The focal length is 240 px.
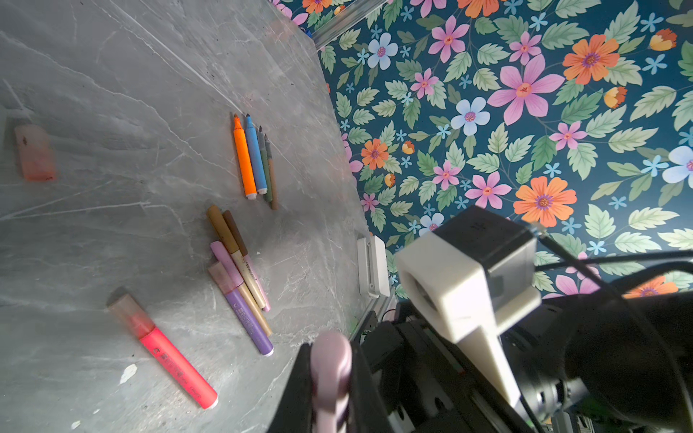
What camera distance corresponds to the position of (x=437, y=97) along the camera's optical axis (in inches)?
26.06

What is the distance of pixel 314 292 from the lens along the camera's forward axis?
44.2 centimetres

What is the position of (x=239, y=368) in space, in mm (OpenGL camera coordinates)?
(-109, -165, -286)

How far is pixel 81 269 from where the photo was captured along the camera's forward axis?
0.190 meters

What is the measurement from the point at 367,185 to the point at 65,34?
2.249ft

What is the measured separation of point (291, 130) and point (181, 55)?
220 millimetres

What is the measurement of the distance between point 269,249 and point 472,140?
59.7 centimetres

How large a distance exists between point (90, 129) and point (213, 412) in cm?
28.1

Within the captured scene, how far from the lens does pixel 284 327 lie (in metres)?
0.360

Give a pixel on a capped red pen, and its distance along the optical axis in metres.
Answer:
(176,363), 0.219 metres

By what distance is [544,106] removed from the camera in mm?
567

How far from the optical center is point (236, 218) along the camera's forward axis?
33.0 cm

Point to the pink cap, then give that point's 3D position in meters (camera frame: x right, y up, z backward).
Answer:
(332,367), at (0.000, -0.041, -0.071)

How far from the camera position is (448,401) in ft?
0.393

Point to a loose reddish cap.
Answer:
(35, 153)

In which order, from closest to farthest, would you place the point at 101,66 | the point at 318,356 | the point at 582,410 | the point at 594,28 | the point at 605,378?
the point at 318,356 → the point at 605,378 → the point at 582,410 → the point at 101,66 → the point at 594,28

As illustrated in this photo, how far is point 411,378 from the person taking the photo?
0.147m

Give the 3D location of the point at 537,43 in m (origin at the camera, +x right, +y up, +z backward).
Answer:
(0.470, 0.376, -0.553)

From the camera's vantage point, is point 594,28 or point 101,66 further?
point 594,28

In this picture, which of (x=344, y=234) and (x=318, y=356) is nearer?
(x=318, y=356)
